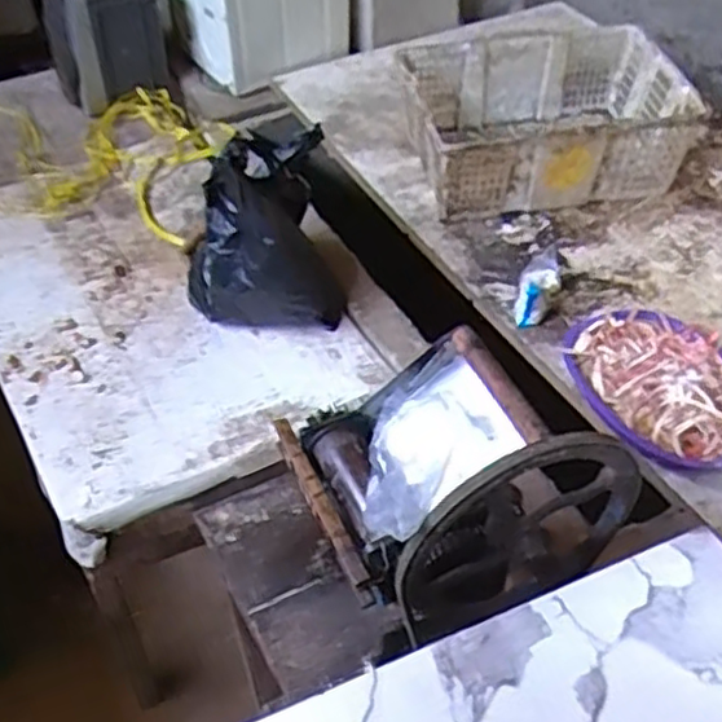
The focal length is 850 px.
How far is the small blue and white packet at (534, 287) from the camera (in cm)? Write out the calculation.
Opposite edges: (550, 247), (531, 327)
Physical size ≈ 12.8 cm
Apparent size = √((550 - 531)² + (327 - 247)²) = 82 px
Depth = focal length · physical size / apparent size = 850 · 12.8 / 82 = 132.7 cm
